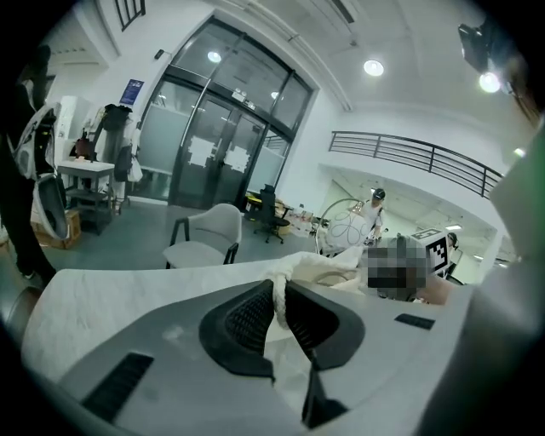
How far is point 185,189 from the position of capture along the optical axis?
7.743ft

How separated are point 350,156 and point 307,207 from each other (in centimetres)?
213.6

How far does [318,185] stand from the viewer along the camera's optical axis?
4.30 metres

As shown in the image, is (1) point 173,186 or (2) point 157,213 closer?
(2) point 157,213

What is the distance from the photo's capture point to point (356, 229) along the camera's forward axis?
13.60 inches

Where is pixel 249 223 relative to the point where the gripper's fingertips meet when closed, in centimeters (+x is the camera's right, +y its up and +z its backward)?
(-65.6, -8.7, -297.4)

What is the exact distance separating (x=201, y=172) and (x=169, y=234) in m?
1.49

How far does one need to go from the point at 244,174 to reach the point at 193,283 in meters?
3.03

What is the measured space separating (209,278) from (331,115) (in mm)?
5084

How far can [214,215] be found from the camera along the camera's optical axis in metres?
1.03

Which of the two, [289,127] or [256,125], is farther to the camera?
[289,127]

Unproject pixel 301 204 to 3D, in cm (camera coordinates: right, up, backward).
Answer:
(82.4, 42.6, -415.6)

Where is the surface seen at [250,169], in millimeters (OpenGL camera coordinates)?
(-613, 1178, -3025)

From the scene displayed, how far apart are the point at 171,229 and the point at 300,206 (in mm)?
3505

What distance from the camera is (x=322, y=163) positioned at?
391.7cm

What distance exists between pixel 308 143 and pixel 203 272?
3963 mm

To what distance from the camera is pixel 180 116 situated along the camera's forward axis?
170.9cm

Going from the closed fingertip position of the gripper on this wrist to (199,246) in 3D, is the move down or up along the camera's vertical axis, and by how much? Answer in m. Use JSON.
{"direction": "down", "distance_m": 0.177}

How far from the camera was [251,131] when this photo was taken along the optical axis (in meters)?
2.66

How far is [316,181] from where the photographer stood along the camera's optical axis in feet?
13.74

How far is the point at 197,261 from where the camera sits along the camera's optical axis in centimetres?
77.8

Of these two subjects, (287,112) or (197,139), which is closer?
(197,139)

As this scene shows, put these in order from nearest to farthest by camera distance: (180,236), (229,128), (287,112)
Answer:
(180,236) < (229,128) < (287,112)

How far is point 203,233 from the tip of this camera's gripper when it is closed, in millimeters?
2126

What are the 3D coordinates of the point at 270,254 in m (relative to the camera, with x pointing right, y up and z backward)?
(-0.091, -0.616, -2.127)

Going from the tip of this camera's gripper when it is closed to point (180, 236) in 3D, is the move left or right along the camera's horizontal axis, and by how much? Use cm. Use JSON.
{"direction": "left", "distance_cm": 138.2}

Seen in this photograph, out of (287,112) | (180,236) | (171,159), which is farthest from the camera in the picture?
(287,112)
